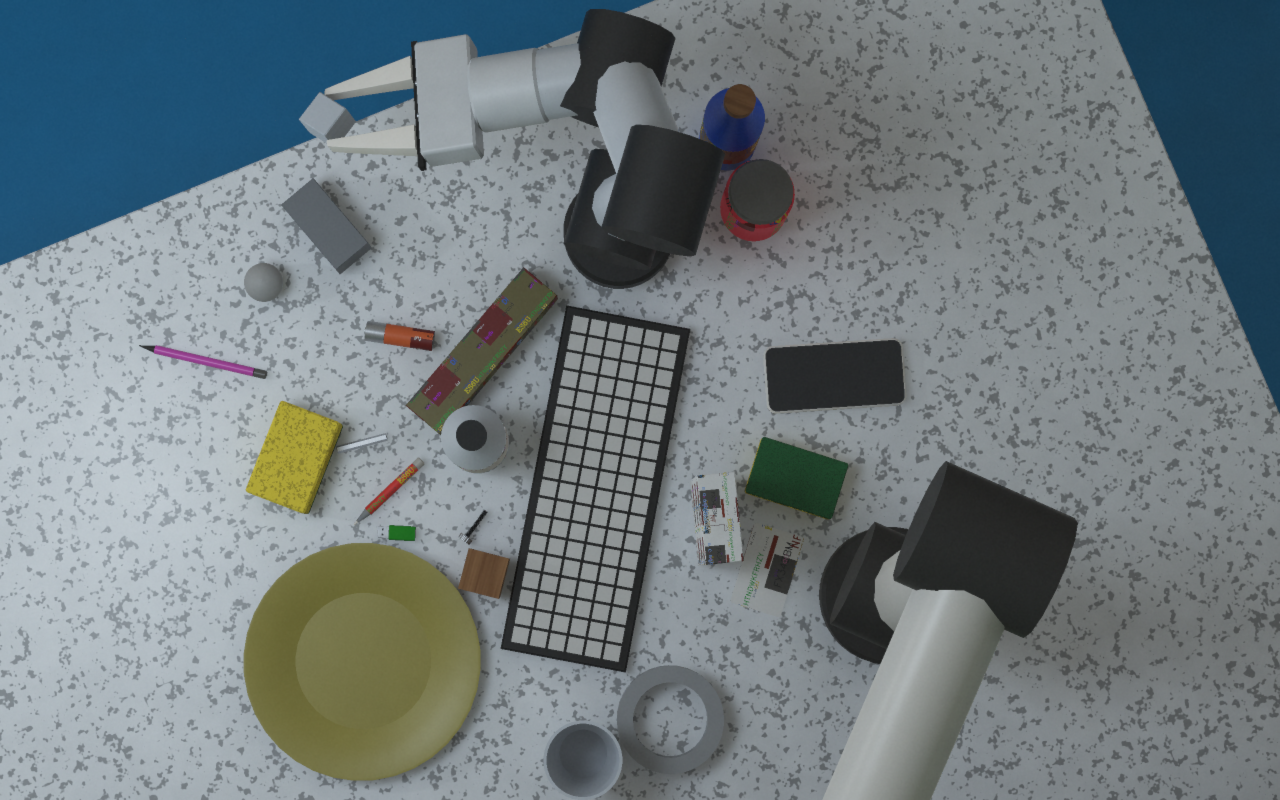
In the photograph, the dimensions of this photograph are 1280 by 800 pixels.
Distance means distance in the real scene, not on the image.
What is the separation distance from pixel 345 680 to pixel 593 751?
263mm

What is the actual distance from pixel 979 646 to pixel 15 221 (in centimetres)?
165.3

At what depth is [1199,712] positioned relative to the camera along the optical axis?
8.326 feet

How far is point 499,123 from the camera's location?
231.8cm

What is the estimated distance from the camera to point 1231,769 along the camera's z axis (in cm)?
253.4

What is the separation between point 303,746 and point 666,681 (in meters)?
0.374

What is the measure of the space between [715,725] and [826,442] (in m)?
0.312

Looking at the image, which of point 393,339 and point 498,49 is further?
point 498,49

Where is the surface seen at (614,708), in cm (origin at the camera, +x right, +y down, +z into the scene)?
(-2.6, 31.5, 252.7)

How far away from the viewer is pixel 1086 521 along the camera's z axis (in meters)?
2.549

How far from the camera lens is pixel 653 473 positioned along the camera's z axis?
252.8 cm

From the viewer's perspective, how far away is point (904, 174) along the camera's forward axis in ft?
8.434

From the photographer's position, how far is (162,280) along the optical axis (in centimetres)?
254.9

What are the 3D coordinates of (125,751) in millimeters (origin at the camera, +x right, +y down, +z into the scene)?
(-523, 358, 2515)

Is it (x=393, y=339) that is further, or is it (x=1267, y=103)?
(x=1267, y=103)

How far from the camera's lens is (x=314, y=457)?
250.0 cm
